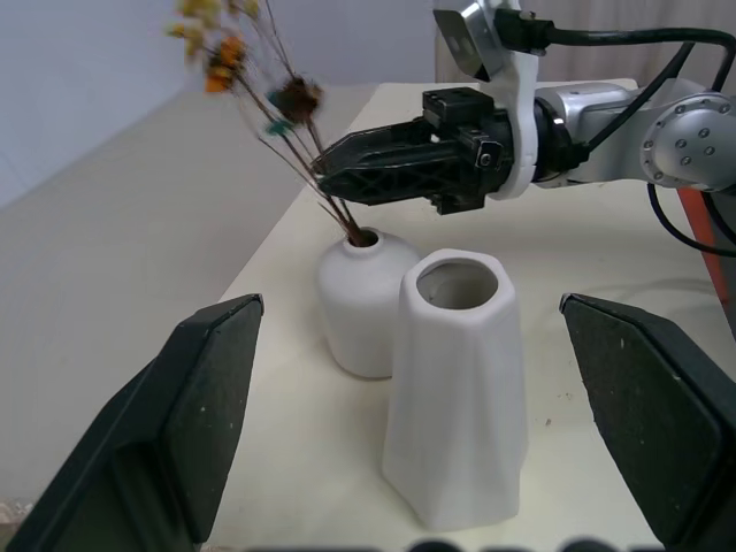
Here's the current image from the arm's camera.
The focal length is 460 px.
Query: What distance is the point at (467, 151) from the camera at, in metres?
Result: approx. 0.247m
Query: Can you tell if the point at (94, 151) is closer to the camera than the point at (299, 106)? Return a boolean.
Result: false
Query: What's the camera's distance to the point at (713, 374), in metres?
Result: approx. 0.066m
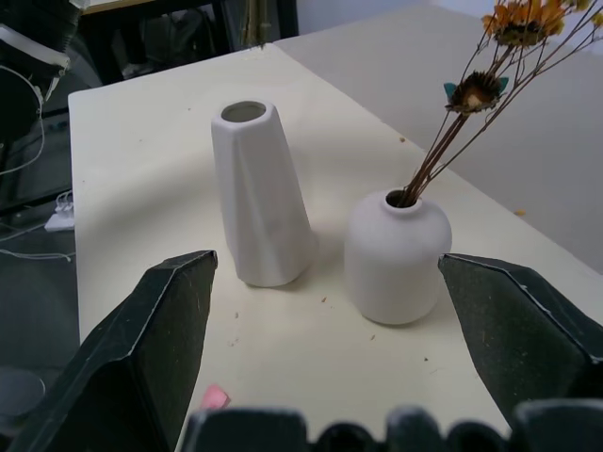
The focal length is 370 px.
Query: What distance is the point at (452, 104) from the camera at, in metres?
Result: approx. 0.190m
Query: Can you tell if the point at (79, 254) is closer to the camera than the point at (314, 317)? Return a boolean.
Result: false
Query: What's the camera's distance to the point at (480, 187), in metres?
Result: approx. 0.393m
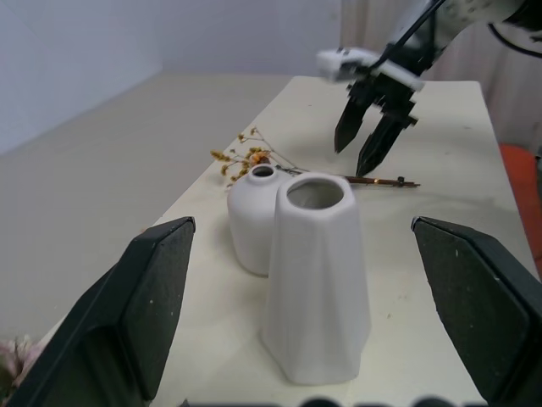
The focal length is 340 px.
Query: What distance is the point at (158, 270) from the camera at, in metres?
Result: approx. 0.074m
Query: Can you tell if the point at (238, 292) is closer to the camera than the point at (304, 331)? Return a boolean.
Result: false
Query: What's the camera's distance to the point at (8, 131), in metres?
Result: approx. 0.584m
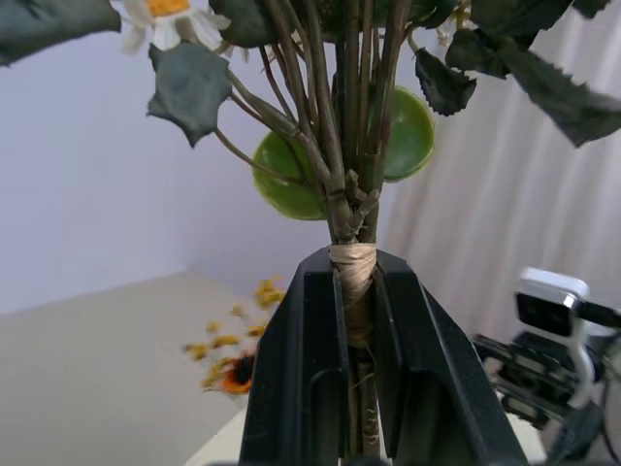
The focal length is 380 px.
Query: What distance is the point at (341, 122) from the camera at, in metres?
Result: approx. 0.086m
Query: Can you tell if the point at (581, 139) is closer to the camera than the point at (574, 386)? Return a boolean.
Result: true
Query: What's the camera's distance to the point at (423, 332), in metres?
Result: approx. 0.066m
